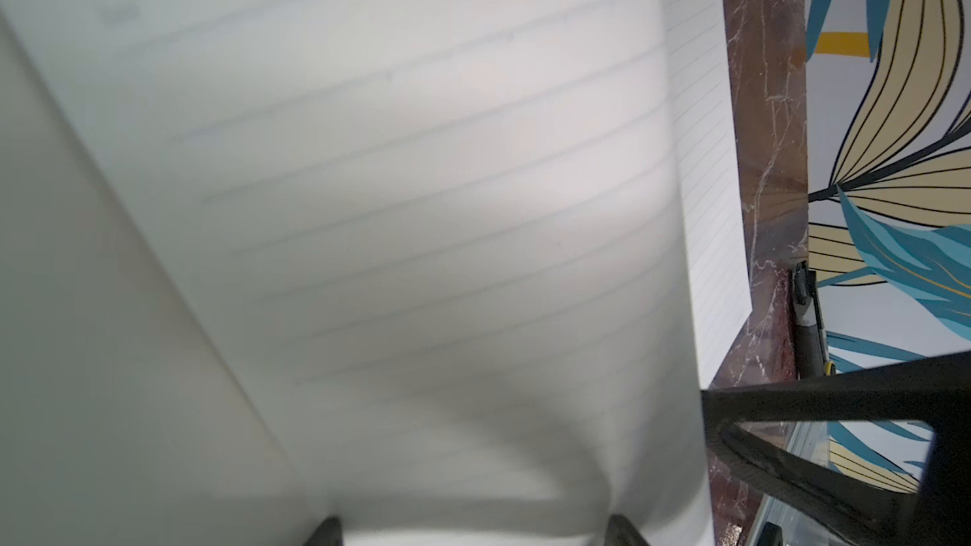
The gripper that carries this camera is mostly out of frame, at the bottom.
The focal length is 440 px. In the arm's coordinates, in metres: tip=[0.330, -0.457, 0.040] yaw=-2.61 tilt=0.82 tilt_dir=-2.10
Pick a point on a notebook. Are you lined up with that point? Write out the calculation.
Notebook: at (396, 104)
Going straight down, the gripper lands at: (451, 520)
Gap right in the picture: about -0.026 m
Gap up in the picture: about 0.077 m
Picture right, in the arm's axes = (cos(yaw), sin(yaw)) = (cos(-2.61), sin(-2.61)) = (-0.862, -0.507)
Picture up, in the arm's axes = (-sin(yaw), cos(yaw)) = (0.507, -0.862)
Move = gap right * picture right + gap up * picture up = -0.026 * (-0.862, -0.507) + 0.077 * (0.507, -0.862) = (0.061, -0.053) m
Target = tip + move = (0.330, -0.457) + (0.061, -0.053) = (0.391, -0.510) m
Distance to move = sqrt(0.061^2 + (-0.053)^2) = 0.081 m
Lined up (within 0.02 m)? 0.081 >= 0.02, so no
